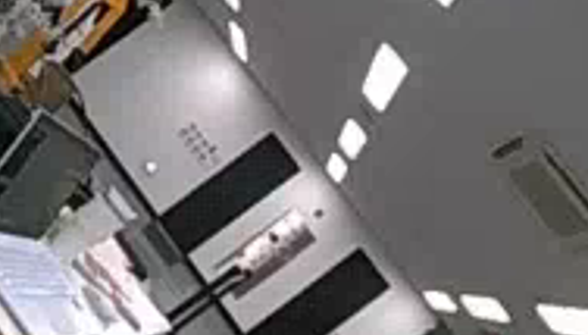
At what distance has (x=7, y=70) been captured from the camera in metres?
6.190

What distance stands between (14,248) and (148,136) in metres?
8.025

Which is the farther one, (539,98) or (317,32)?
(317,32)

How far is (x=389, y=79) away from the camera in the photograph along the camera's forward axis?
541.4 centimetres

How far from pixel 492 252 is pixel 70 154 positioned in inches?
206.57

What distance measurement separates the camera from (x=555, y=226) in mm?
4423

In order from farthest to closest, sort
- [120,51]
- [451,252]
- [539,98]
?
1. [120,51]
2. [451,252]
3. [539,98]

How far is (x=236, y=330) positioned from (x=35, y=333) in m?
8.898

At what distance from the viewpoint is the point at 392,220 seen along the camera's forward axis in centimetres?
850.2

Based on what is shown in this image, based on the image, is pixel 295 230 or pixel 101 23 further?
pixel 295 230

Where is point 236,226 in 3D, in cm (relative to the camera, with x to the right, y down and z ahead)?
(-82.2, 83.3, 942.2)

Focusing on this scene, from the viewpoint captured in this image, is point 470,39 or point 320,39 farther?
point 320,39

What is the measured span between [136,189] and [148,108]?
1.110 m

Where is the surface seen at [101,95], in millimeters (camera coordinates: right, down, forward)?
(-2591, -963, 9004)

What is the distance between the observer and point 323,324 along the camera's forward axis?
9825 mm

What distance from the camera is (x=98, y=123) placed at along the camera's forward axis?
29.451 feet

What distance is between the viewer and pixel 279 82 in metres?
8.800

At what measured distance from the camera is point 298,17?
6.435 metres

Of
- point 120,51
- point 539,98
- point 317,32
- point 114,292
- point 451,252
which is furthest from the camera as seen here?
point 120,51

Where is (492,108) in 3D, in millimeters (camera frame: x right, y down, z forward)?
(1205, -360, 4251)

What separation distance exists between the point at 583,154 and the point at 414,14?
4.476 ft

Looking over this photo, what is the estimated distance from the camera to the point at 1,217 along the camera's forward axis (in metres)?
1.162

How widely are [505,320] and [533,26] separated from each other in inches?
177.12
